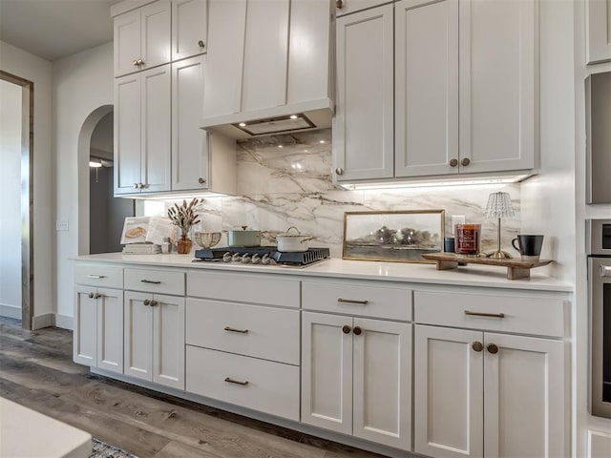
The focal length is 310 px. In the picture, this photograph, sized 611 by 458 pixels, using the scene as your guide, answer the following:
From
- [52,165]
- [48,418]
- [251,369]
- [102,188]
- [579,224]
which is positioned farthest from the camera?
[102,188]

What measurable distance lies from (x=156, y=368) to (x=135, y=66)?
2.36m

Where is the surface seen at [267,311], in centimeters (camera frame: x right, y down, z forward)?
(-21, 46, 176)

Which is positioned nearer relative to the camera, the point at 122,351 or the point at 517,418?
the point at 517,418

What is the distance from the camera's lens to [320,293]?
1647 mm

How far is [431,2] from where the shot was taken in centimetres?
171

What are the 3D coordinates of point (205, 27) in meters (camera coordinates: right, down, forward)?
(-0.73, -1.48, 2.29)

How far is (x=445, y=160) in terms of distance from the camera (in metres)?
1.71

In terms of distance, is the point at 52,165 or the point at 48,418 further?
the point at 52,165

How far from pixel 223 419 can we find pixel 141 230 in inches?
66.6

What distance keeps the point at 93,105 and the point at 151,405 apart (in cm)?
303

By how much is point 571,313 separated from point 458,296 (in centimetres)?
40

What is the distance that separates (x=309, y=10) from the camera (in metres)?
1.95

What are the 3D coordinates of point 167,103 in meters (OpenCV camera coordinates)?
(-1.08, -0.98, 2.46)

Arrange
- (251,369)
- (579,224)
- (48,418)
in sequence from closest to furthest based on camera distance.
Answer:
(48,418)
(579,224)
(251,369)

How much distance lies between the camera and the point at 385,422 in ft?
5.02

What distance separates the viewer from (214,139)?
7.84ft

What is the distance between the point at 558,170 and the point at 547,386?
0.90 metres

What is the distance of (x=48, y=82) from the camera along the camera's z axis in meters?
3.57

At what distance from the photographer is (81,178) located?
3.45m

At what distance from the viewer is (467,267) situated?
1785 mm

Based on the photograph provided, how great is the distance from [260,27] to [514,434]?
2626 millimetres

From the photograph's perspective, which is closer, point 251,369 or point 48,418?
point 48,418
